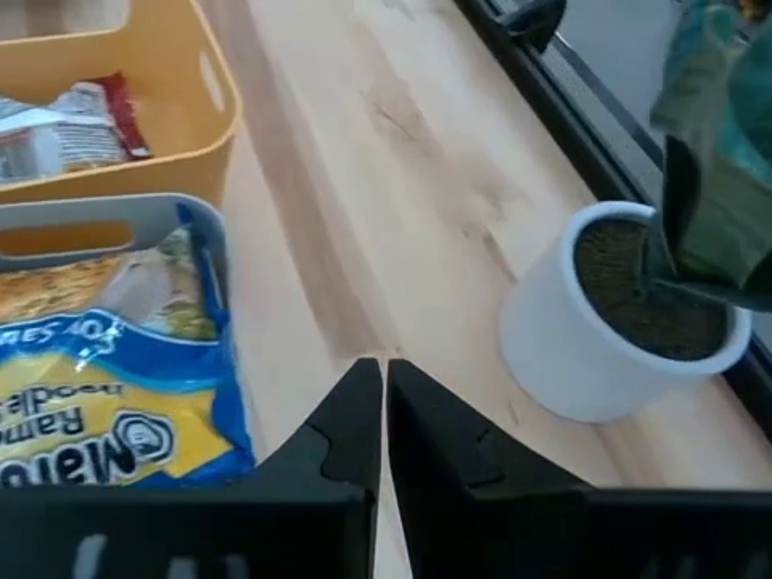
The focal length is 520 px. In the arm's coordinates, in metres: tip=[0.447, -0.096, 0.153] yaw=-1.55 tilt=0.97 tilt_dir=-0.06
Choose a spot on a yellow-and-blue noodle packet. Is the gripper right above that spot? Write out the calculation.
Yellow-and-blue noodle packet: at (68, 388)
Spot straight below the gripper: (311, 528)
Gap right in the image ≈ -0.089 m
Gap up in the image ≈ 0.023 m
Image right, in the arm's axes = (cos(yaw), sin(yaw)) = (cos(-1.55), sin(-1.55)) = (0.021, -1.000)
Image up, in the arm's axes = (-sin(yaw), cos(yaw)) = (1.000, 0.021)
Move = gap right × image right + gap up × image up = -0.089 × (0.021, -1.000) + 0.023 × (1.000, 0.021) = (0.021, 0.089) m
Goal = tip + move = (0.447, -0.096) + (0.021, 0.089) = (0.468, -0.007) m
Distance to move = √(0.021² + 0.089²) = 0.091 m
Lined up (within 0.02 m)? 0.091 ≥ 0.02, so no
